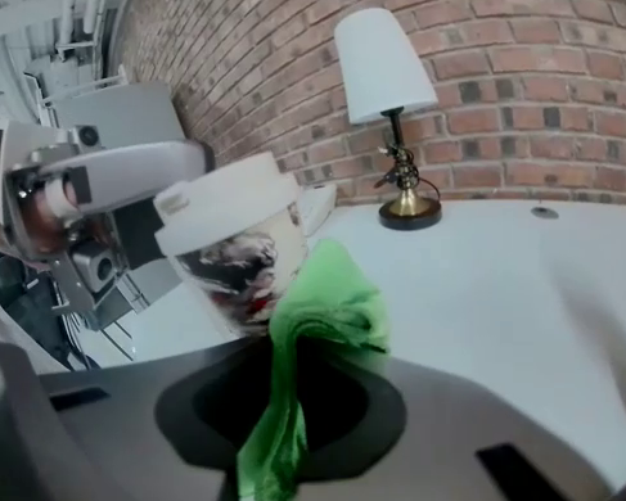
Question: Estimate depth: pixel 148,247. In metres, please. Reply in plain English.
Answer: In camera coordinates, pixel 148,247 has a depth of 0.126 m.

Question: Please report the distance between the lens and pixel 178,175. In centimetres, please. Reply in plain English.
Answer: The distance between the lens and pixel 178,175 is 7.9 cm.

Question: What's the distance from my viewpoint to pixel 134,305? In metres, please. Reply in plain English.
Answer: Pixel 134,305 appears at a camera distance of 0.560 m.

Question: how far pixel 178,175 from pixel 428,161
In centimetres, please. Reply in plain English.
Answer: The actual distance between pixel 178,175 and pixel 428,161 is close to 49.6 cm.

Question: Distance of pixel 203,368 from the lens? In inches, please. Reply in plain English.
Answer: The z-distance from the camera to pixel 203,368 is 2.4 in.

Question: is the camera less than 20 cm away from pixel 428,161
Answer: no

